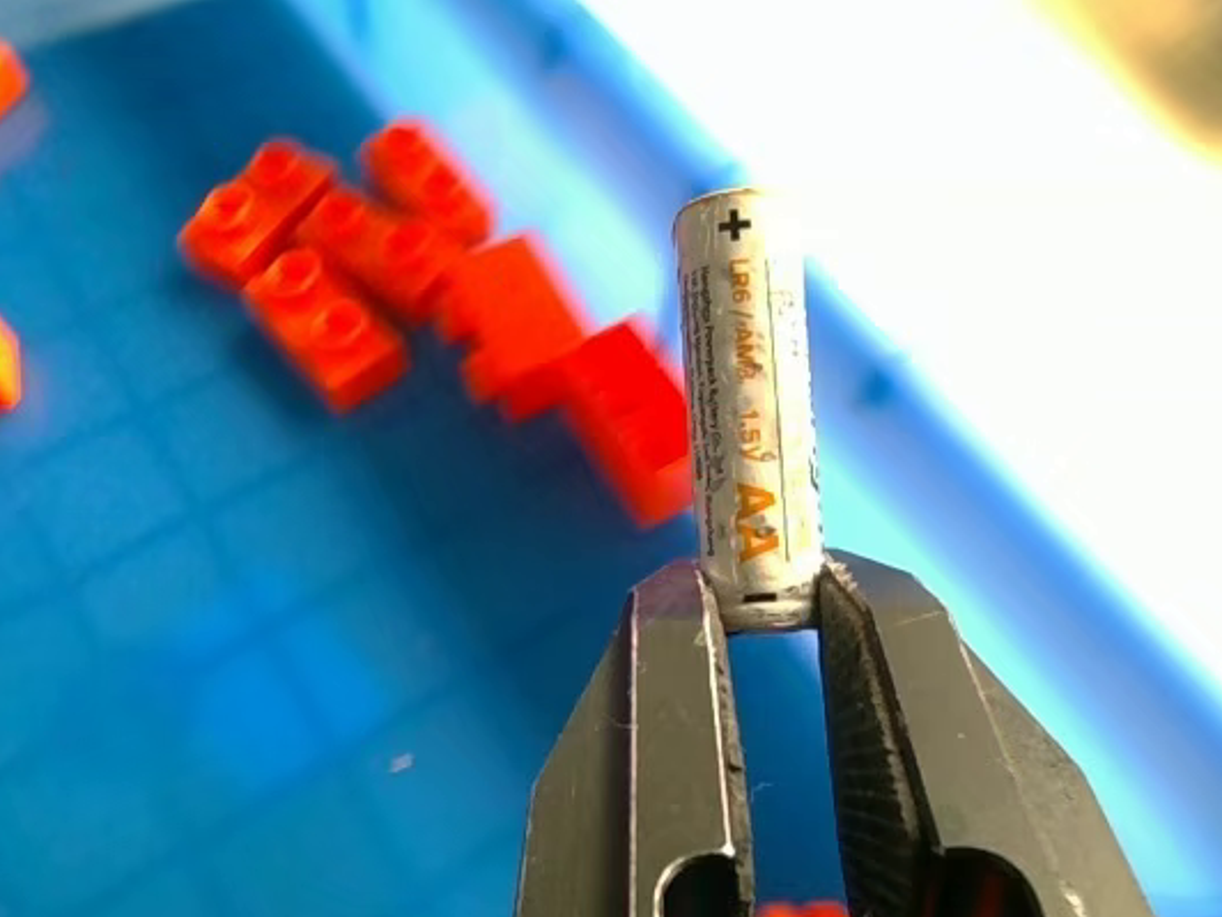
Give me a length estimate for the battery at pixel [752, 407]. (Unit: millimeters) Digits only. 47
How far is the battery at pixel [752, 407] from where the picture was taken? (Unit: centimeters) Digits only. 9.5
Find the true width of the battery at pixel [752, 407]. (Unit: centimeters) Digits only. 1.3
